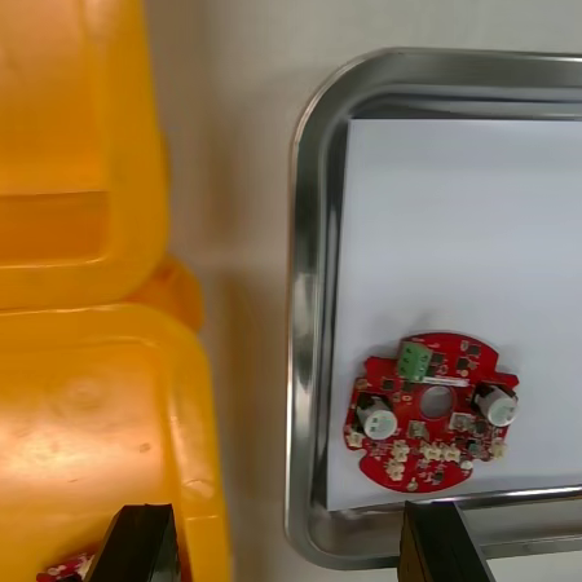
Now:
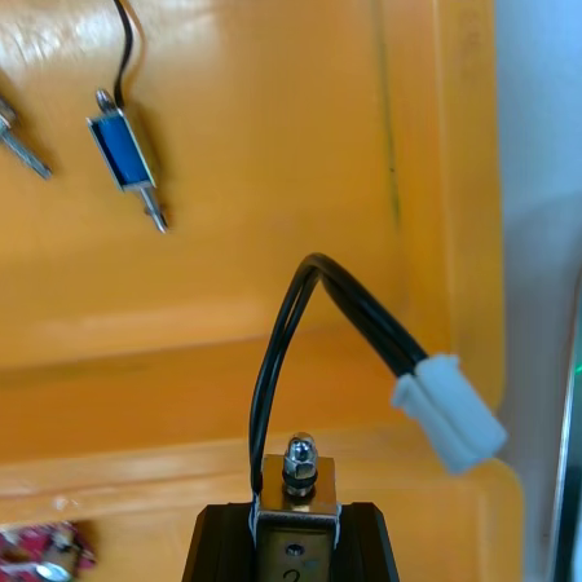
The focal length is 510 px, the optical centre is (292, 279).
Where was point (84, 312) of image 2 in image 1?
out of view
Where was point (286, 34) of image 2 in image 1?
out of view
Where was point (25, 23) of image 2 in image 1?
out of view
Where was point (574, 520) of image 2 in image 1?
[320, 434]
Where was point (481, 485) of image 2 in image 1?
[156, 346]
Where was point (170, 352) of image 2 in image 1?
out of view
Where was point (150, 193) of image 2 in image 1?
out of view
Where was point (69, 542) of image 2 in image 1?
out of view
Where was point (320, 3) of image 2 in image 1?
out of view
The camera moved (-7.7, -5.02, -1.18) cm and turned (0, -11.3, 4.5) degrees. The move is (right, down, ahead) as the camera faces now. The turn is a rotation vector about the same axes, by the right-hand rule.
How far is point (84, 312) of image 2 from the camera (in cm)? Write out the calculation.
Match in image 1: out of view, so can't triangulate
Depth by eye ≈ 23.5 cm
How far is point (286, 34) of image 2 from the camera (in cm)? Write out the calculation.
Match in image 1: out of view, so can't triangulate
Depth by eye ≈ 18.7 cm
